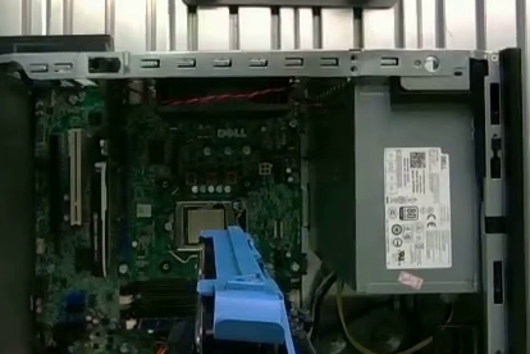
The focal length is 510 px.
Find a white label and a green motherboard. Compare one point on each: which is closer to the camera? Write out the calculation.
White label: at (416, 172), depth ≈ 32.6 cm
Green motherboard: at (140, 172), depth ≈ 46.4 cm
Compare the depths: 32.6 < 46.4
Closer to the camera: white label
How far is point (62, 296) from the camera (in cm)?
46.0
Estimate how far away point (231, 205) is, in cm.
46.1
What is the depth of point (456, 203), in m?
0.33
